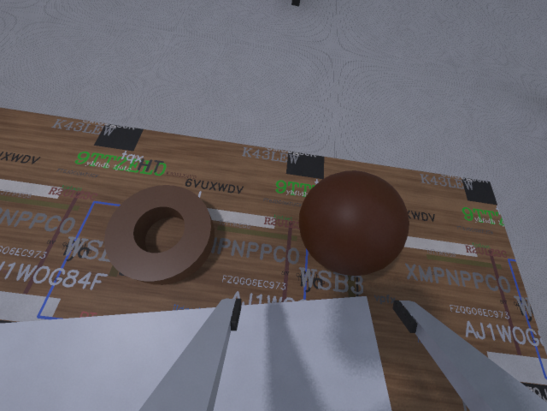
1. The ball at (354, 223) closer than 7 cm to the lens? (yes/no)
No.
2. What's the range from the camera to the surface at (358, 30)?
Approximately 198.4 cm.
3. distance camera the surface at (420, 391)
Approximately 14.7 cm.
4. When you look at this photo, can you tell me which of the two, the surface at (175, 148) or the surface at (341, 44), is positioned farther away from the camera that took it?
The surface at (341, 44).
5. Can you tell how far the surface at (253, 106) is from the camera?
Approximately 150.8 cm.
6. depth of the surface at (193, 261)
Approximately 14.8 cm.
